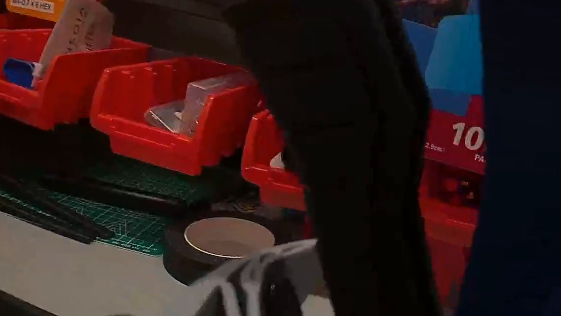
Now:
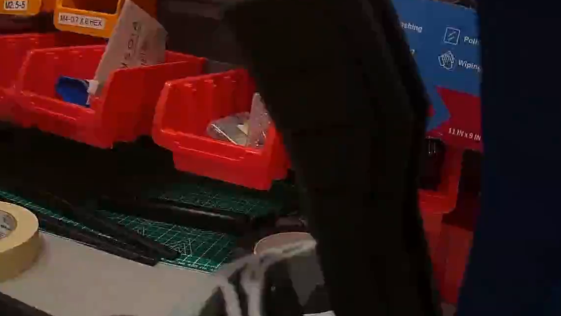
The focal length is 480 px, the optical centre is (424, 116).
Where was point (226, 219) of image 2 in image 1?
[163, 203]
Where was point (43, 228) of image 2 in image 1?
out of view
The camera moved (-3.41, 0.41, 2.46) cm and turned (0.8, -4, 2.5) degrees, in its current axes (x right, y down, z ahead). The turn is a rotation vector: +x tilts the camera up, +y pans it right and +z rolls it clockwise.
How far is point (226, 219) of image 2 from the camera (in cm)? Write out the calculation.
Match in image 1: (163, 203)
Lens distortion: too large to triangulate
Depth ≈ 46.7 cm
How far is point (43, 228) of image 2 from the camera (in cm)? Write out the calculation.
Match in image 1: out of view, so can't triangulate
Depth ≈ 39.5 cm
